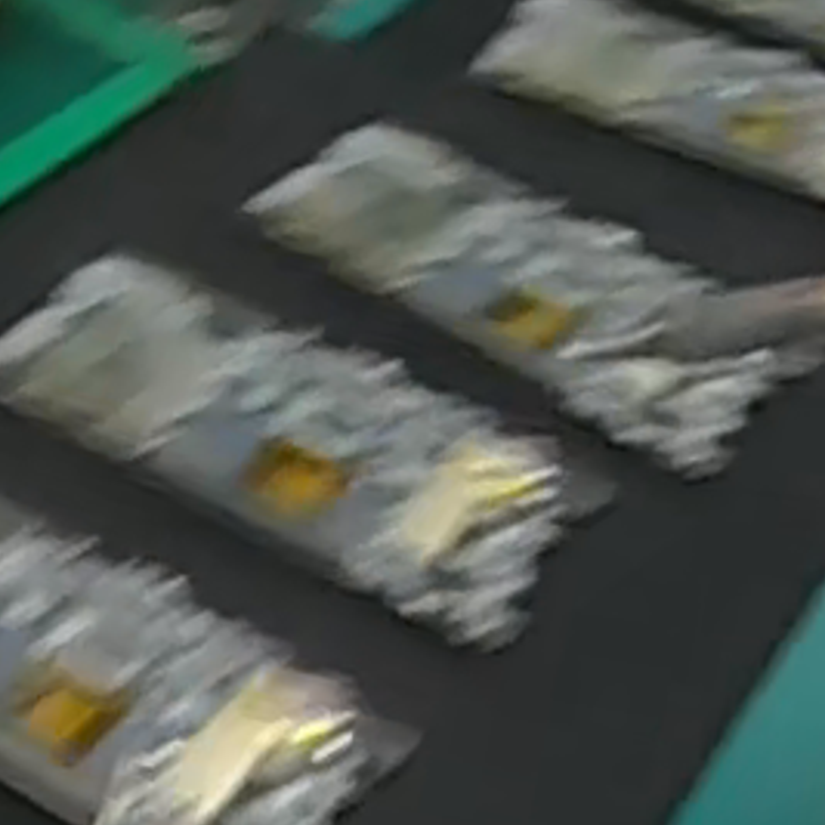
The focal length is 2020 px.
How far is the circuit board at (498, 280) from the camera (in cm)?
58.9
